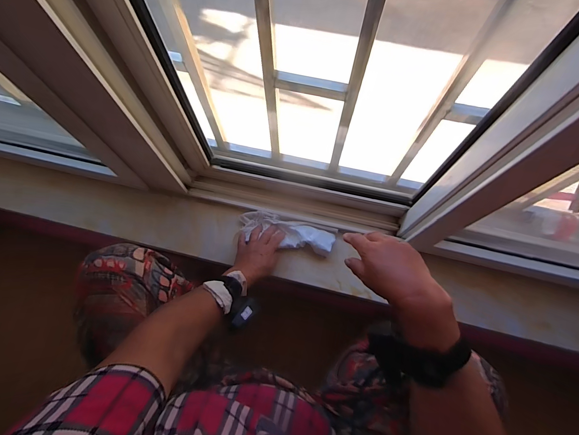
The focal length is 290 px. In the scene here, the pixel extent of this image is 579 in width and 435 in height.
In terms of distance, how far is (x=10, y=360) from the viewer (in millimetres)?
1103

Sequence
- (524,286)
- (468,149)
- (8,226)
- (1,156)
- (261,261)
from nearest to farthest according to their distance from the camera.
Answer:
1. (468,149)
2. (261,261)
3. (524,286)
4. (1,156)
5. (8,226)

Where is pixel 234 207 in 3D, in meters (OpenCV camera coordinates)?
(-0.135, -0.024, 0.704)

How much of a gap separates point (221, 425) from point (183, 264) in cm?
51.8

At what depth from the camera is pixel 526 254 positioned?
58.3 centimetres

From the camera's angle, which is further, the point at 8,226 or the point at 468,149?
the point at 8,226

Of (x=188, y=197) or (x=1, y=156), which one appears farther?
(x=1, y=156)

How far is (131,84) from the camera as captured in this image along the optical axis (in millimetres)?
462

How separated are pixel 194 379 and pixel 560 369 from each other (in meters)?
1.057

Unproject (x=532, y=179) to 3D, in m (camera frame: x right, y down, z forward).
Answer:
(0.306, -0.047, 0.367)

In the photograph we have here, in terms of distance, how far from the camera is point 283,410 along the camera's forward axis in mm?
355

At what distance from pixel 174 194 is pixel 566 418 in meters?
1.268

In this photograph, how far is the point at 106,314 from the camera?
14.78 inches

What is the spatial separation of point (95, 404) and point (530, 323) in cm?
80.9

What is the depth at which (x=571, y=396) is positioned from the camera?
0.835m

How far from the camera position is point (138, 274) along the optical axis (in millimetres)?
399

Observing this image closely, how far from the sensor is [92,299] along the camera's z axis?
14.48 inches

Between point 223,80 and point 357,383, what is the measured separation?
260.3cm

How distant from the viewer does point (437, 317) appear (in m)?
0.304

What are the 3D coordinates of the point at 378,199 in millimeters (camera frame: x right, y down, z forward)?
(214, -44, 699)

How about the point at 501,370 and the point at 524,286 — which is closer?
the point at 524,286

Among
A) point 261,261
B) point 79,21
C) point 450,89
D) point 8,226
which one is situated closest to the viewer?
point 79,21

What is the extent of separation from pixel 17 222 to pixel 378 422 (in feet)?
4.211
